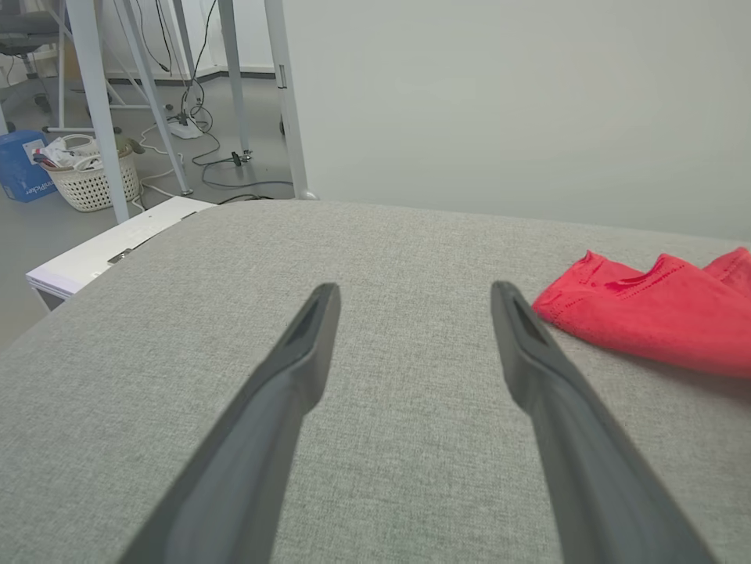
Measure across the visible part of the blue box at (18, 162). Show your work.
Physical size: about 22.1 cm
Edges: (10, 132), (30, 201)
Apparent size = sqrt((30 - 10)^2 + (201 - 132)^2) = 72 px
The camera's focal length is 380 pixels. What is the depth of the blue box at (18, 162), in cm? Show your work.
Depth = focal length * physical size / apparent size = 380 * 22.1 / 72 = 116.6 cm
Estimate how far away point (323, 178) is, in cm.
68.9
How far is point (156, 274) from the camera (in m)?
0.319
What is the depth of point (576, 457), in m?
0.061
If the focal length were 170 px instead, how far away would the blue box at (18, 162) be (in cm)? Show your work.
Depth = focal length * physical size / apparent size = 170 * 22.1 / 72 = 52.2 cm
